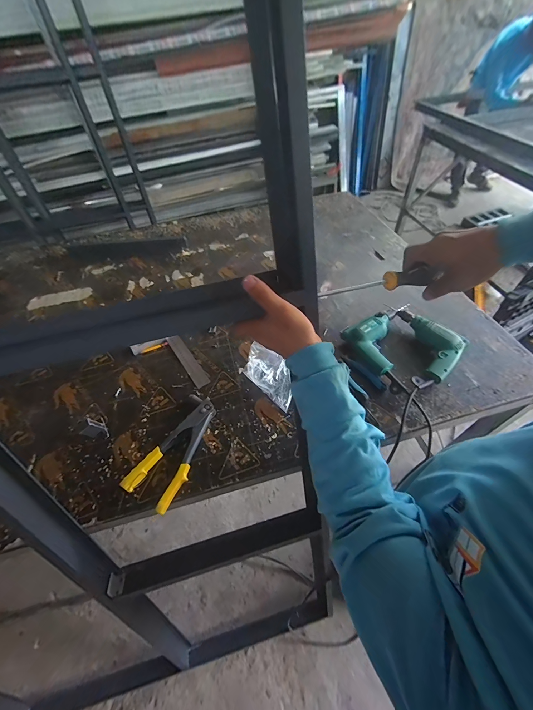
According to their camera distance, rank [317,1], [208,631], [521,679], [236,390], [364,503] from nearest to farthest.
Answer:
[521,679]
[364,503]
[236,390]
[208,631]
[317,1]

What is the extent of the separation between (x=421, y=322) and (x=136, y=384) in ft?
2.626

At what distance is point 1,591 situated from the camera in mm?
1158

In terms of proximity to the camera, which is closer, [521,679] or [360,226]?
[521,679]

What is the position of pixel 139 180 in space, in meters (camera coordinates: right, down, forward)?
(-0.794, -1.092, 1.781)

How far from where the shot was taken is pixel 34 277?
1134mm

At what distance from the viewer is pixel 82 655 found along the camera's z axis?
3.246 feet

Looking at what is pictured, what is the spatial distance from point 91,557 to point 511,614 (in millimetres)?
705

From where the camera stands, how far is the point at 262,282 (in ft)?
1.093

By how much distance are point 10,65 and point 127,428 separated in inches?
81.40

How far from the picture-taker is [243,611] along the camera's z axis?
1.057 meters

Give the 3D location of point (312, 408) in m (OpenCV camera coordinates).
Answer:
(0.056, 0.064, 0.341)

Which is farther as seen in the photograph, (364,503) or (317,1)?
(317,1)

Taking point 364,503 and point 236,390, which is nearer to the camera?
point 364,503

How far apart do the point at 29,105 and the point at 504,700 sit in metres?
2.530

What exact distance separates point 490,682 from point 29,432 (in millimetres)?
902

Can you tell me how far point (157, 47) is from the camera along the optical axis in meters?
1.578

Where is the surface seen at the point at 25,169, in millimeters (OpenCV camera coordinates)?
(-1420, -1091, 1677)

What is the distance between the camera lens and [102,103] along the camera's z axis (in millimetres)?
1553

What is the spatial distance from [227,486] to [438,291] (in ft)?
1.719

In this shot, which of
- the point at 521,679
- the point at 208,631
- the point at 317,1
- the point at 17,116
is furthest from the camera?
the point at 317,1

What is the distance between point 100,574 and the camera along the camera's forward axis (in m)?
0.612

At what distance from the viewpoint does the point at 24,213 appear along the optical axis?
172.7cm
